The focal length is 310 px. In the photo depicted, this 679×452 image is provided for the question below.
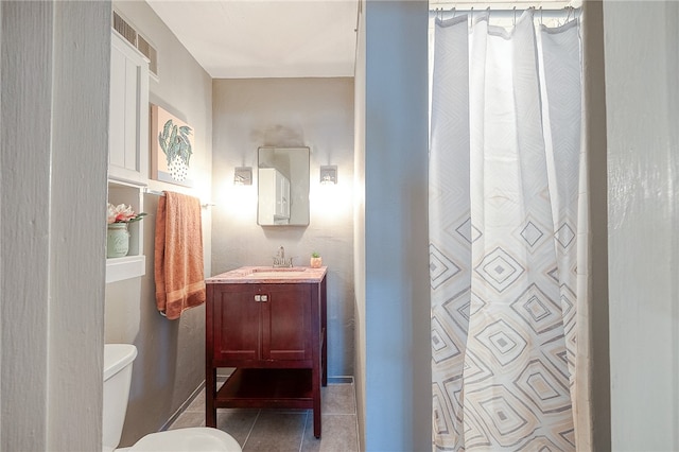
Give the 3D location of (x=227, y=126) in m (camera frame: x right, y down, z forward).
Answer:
(-0.93, -0.82, 2.55)

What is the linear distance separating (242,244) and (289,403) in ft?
4.18

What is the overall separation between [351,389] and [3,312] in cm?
242

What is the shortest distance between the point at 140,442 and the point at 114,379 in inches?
11.8

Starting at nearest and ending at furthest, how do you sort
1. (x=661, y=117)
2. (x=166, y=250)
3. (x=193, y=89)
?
(x=661, y=117) < (x=166, y=250) < (x=193, y=89)

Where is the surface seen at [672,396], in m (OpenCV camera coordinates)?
(0.30, 0.16, 0.28)

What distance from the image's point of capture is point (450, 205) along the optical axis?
3.43 ft

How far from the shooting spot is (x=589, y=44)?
0.45m

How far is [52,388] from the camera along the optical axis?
296 mm

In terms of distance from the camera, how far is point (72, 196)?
31 centimetres

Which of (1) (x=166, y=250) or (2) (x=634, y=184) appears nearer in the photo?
(2) (x=634, y=184)

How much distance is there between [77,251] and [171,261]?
5.53 feet

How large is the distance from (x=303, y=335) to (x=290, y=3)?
194 centimetres

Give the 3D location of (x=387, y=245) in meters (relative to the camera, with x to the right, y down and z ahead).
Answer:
(0.16, 0.07, 1.05)

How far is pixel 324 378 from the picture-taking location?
2.43 meters

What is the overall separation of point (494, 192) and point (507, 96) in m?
0.35

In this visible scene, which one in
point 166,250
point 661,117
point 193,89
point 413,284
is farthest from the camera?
point 193,89

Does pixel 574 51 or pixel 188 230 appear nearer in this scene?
pixel 574 51

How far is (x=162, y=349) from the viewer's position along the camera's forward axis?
1892 millimetres

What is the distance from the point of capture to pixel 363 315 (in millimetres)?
1190

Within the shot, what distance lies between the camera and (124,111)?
4.12 feet

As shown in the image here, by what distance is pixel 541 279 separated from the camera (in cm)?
106

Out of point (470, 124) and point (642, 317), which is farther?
point (470, 124)
